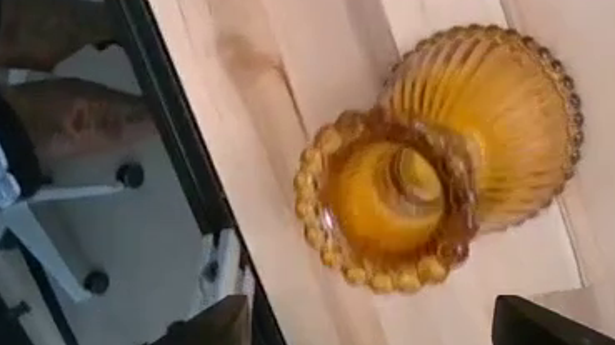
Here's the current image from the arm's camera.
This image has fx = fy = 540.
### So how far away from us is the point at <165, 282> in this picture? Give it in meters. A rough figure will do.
Approximately 1.29 m.

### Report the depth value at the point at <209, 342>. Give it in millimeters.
The camera is 80 mm from the point at <209, 342>.

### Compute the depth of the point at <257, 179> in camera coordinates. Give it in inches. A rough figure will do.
Depth: 9 in.

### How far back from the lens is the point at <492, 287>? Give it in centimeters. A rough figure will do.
That's 20 cm.

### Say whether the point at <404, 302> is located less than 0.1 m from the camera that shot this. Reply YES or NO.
NO

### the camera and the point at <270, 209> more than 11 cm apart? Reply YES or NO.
YES

